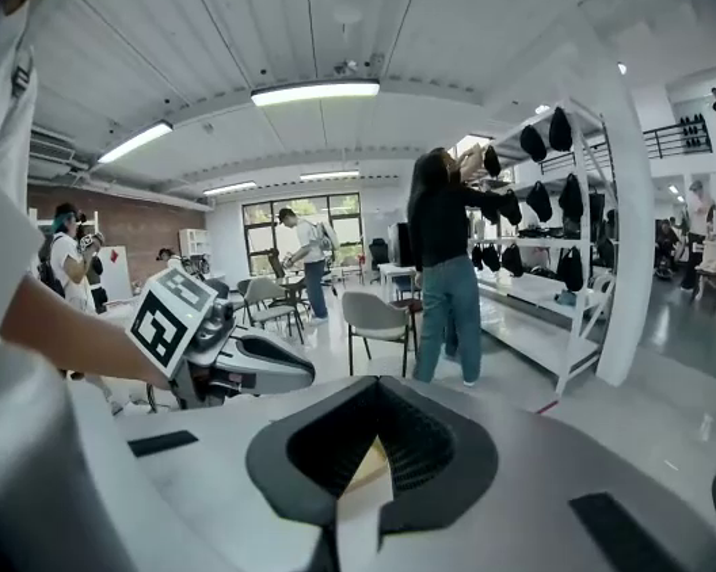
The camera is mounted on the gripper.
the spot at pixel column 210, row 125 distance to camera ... 2.14 m.
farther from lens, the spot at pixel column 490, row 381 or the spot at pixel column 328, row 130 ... The spot at pixel column 328, row 130.
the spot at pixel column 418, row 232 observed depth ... 1.21 m.
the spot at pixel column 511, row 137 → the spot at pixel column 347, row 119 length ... 2.43 m.
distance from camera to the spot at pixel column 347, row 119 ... 2.60 m.
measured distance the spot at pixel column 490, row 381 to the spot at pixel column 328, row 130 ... 3.98 m.
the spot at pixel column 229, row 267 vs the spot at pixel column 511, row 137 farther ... The spot at pixel column 229, row 267.
